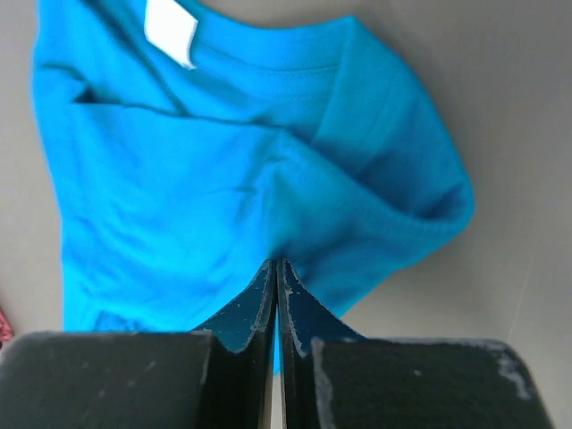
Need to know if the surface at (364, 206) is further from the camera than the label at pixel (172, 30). no
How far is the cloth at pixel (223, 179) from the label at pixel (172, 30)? around 6.9 centimetres
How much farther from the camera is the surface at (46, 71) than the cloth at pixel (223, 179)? around 4.6 centimetres
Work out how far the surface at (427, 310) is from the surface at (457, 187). around 4.9 centimetres
